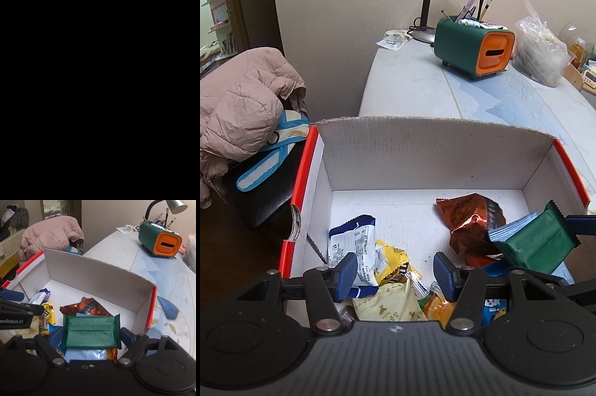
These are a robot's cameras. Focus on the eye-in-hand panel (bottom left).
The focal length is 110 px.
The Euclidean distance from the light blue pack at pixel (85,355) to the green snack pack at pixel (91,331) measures 36 millimeters.
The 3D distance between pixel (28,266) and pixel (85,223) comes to 1033 millimeters.
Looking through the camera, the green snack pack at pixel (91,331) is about 135 millimeters away.
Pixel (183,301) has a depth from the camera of 318 millimeters.
